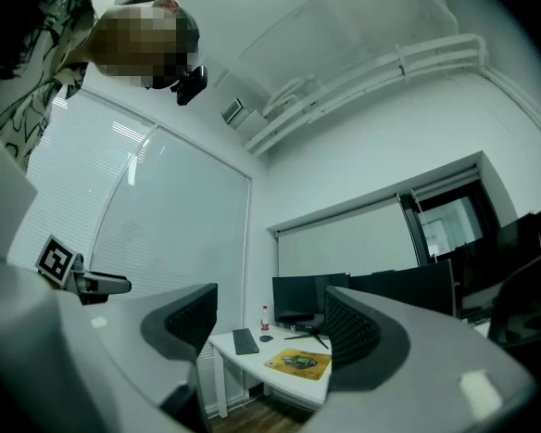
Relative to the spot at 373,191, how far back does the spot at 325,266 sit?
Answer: The spot at 325,266 sits 21.6 centimeters further back.
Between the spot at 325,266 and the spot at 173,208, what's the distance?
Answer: Estimated: 134.1 centimeters.
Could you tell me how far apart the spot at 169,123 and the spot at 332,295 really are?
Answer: 167.8 centimeters or so.
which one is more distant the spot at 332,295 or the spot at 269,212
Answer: The spot at 269,212, it's more distant.
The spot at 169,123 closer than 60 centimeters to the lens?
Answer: no
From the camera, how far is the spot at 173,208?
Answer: 94.2 centimeters, roughly.
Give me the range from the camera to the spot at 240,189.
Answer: I'd estimate 152.6 centimeters.
